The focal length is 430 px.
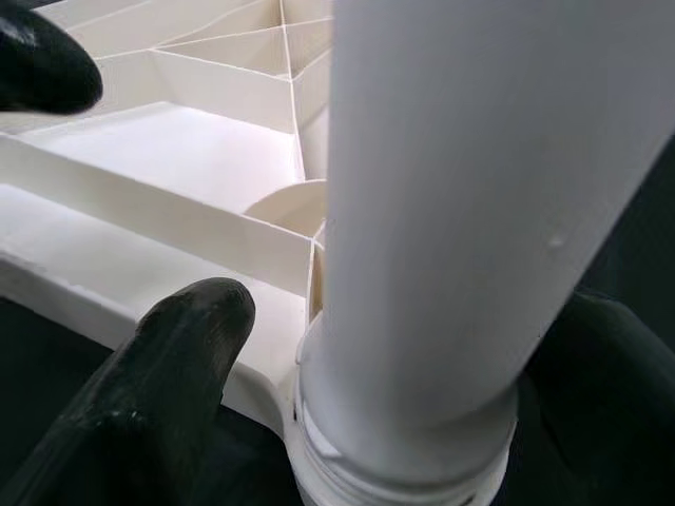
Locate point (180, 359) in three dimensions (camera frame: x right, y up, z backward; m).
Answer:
(-0.024, -0.017, -0.065)

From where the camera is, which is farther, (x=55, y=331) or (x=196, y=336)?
(x=55, y=331)

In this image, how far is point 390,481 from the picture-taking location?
2.80 inches

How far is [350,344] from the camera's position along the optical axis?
6.1 cm

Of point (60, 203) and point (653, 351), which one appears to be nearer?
point (653, 351)

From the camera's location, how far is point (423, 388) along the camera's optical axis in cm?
6.1

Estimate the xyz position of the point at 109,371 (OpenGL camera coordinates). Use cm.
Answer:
(-3.3, -1.8, -6.1)

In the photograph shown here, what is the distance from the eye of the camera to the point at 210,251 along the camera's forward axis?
0.637ft

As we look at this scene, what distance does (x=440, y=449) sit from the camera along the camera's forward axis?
0.227 feet

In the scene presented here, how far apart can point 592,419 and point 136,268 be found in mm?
188

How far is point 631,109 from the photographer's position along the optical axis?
39mm

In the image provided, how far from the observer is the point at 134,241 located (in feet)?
0.692

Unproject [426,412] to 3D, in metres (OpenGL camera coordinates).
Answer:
(0.013, -0.025, -0.064)

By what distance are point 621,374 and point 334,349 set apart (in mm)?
43

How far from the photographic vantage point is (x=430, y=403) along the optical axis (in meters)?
0.063

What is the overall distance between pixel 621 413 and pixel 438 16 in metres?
0.061

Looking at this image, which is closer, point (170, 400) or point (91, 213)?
point (170, 400)

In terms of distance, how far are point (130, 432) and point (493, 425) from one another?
5.5 centimetres

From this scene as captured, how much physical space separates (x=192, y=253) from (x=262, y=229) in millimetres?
55

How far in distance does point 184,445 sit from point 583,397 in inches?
2.39

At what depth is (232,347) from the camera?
81 millimetres
